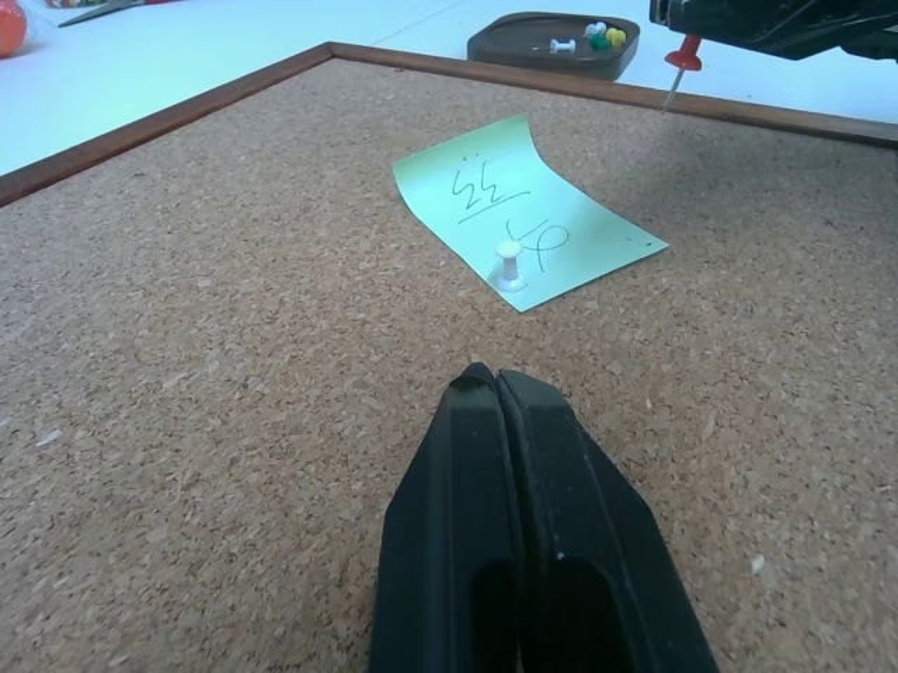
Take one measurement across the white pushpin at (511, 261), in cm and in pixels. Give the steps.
Real span ≈ 1.3 cm
Opposite edges: (511, 241), (511, 290)
Span in pixels = 290 - 241 = 49 px
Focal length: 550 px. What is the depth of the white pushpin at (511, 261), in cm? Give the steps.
Distance from the camera = focal length · real span / span in pixels = 550 · 1.3 / 49 = 14.6 cm
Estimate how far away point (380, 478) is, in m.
0.102
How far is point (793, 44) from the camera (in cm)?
11.1
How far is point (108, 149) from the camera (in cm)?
21.8
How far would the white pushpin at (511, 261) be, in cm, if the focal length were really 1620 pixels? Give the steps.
Distance from the camera = focal length · real span / span in pixels = 1620 · 1.3 / 49 = 43.0 cm
